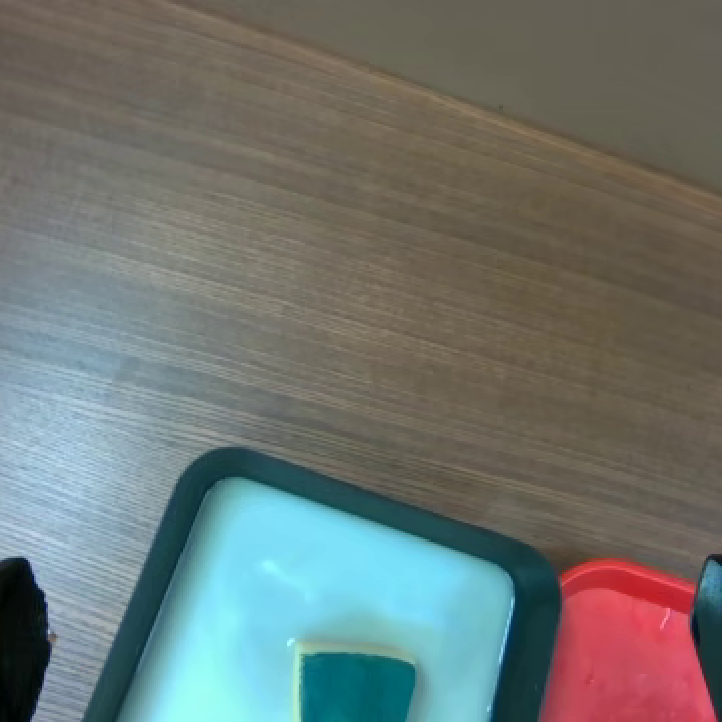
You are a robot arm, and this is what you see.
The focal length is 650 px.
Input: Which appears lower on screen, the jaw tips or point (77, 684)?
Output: Point (77, 684) is lower in the 2D image.
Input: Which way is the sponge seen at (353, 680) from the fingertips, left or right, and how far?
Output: 0.3 inches left, more or less.
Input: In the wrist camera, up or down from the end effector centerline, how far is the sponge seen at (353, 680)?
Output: About 7.2 inches down.
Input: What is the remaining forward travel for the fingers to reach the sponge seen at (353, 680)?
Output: 5.0 inches or so.
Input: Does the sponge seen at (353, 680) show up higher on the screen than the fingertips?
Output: No.
